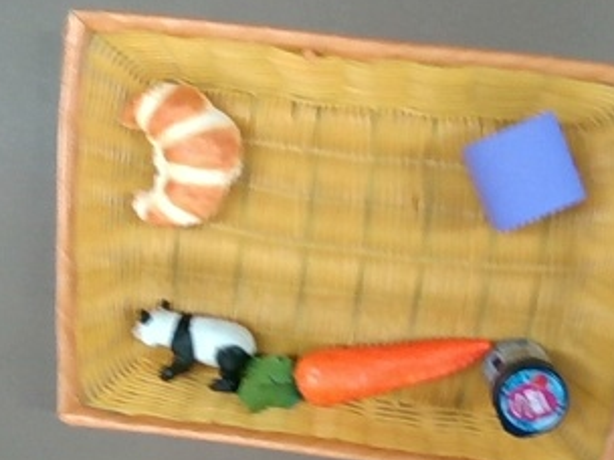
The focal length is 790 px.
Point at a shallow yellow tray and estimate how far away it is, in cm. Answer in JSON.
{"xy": [350, 235], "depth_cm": 58.0}
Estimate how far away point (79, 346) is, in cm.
56.2
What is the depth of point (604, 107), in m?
0.52
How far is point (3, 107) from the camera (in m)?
0.59
